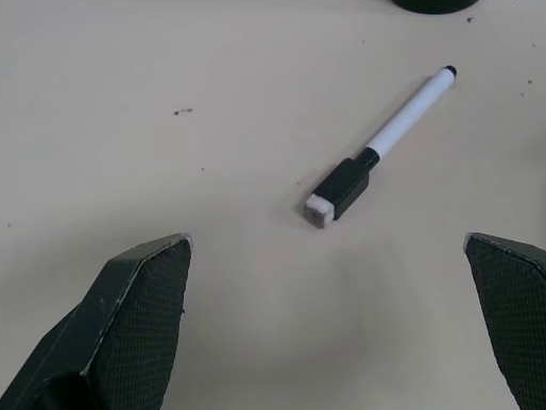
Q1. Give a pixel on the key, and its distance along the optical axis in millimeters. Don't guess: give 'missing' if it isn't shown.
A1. missing

Q2. Give me the range from the camera to the white marker. Give it in millimeters. Don't guess: give 'missing' if it isn't shown.
A2. 177

